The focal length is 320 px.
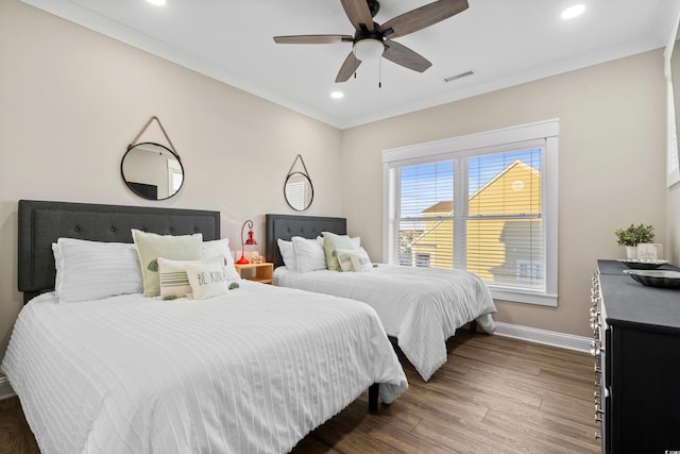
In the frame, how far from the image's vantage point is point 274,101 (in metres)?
3.82

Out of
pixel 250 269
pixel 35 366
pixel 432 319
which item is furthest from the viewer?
pixel 250 269

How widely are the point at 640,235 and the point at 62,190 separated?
172 inches

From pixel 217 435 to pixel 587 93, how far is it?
389cm

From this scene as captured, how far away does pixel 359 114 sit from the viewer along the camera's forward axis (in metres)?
4.53

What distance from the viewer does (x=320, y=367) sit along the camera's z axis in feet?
4.90

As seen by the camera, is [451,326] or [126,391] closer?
[126,391]

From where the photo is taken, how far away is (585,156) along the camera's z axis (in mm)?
3006

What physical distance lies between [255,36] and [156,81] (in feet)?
3.18

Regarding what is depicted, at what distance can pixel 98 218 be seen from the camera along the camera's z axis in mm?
2391

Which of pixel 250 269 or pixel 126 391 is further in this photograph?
pixel 250 269

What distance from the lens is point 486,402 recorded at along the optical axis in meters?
2.13

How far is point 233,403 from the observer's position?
44.8 inches

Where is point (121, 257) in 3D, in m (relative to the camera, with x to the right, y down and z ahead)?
(-1.50, 0.21, 2.19)

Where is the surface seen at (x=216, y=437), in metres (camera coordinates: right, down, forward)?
(-0.41, 0.70, 1.06)

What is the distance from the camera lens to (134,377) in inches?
39.2

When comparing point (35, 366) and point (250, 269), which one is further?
point (250, 269)

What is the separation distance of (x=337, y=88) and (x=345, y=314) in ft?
9.35

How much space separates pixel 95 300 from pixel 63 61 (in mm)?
1754

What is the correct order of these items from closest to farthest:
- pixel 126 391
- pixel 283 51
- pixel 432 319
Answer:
pixel 126 391 < pixel 432 319 < pixel 283 51

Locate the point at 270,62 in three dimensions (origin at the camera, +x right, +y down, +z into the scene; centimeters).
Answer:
(-68, -162, 312)

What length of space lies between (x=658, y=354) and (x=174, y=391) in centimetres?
132

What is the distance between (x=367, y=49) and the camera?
2.23 meters
